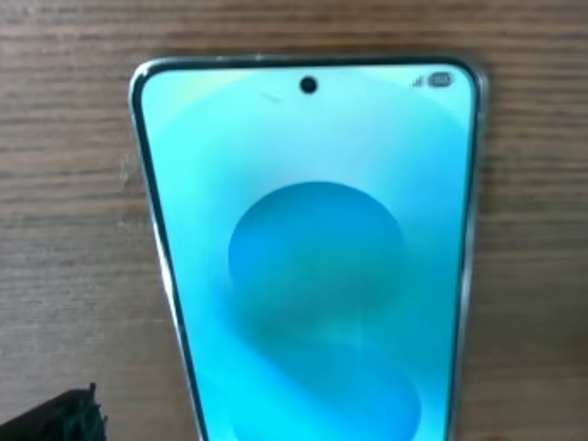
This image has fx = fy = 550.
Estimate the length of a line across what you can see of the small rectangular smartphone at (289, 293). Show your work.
Physical span ≈ 7.2 cm
Edge pixels: (167, 293), (467, 293)
Span in the image = 467 - 167 = 300 px
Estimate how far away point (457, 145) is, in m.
0.118
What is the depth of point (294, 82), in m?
0.110
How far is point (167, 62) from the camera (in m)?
0.108
